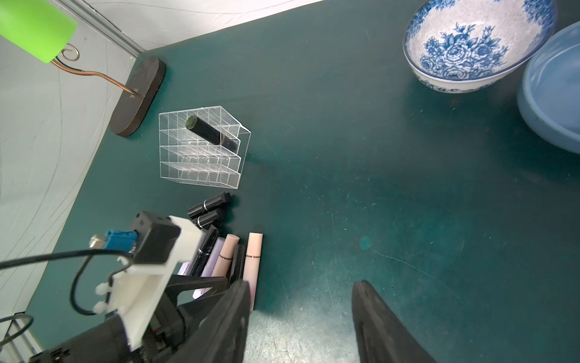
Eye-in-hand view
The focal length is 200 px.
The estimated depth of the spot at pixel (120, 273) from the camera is 17 cm.
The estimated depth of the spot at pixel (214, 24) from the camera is 50 cm.
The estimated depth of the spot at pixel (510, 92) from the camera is 22 cm.
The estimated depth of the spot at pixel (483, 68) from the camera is 22 cm.
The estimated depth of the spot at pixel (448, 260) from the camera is 20 cm.
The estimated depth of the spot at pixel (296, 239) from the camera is 27 cm.
